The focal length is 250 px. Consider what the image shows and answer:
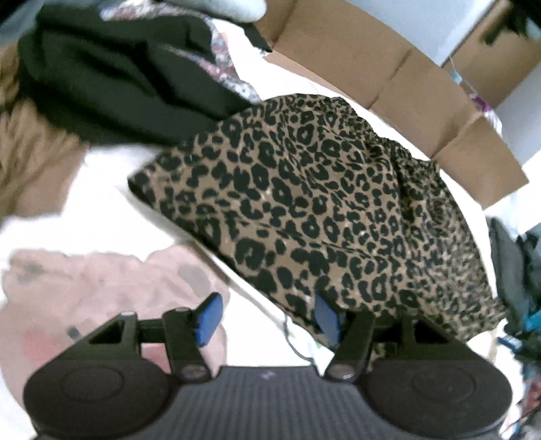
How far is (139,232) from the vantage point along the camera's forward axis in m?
0.195

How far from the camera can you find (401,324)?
3.23 inches

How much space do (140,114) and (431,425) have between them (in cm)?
26.9

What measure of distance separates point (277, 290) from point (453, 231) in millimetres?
362

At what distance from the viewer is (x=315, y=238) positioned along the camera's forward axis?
26.1cm

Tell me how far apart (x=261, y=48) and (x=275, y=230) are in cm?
45.8

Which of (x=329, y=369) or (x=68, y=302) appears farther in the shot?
(x=68, y=302)

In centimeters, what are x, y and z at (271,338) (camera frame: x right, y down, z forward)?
(0.2, 7.9, 19.9)

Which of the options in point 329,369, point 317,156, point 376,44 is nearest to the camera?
point 329,369

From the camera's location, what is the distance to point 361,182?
314 mm

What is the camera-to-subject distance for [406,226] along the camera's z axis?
12.41 inches

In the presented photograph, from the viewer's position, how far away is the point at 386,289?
0.820ft

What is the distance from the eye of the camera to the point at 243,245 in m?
0.208

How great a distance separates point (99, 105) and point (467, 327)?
525mm

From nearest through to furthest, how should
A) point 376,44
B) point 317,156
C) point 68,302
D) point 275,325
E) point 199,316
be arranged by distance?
point 199,316
point 68,302
point 275,325
point 317,156
point 376,44

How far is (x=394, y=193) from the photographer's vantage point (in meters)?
0.321

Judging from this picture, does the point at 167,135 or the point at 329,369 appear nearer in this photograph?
the point at 329,369

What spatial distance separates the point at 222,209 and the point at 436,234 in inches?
12.37

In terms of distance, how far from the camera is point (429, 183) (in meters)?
0.395

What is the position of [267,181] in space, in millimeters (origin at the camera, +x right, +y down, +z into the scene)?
(-1, -65, 260)

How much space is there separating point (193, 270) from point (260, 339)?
7.9 cm

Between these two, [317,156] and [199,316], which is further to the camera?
[317,156]

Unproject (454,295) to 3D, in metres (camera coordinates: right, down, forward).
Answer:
(0.272, 0.077, 0.292)
